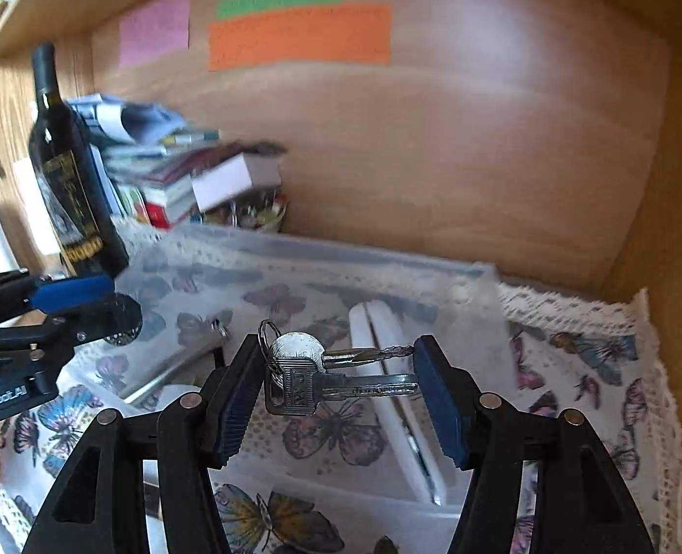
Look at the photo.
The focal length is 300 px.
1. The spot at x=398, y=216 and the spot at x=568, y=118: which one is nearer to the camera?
spot at x=568, y=118
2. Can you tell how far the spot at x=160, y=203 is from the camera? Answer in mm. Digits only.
265
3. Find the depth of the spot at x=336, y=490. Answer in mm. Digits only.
143
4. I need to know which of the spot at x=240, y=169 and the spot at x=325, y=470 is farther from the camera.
spot at x=240, y=169
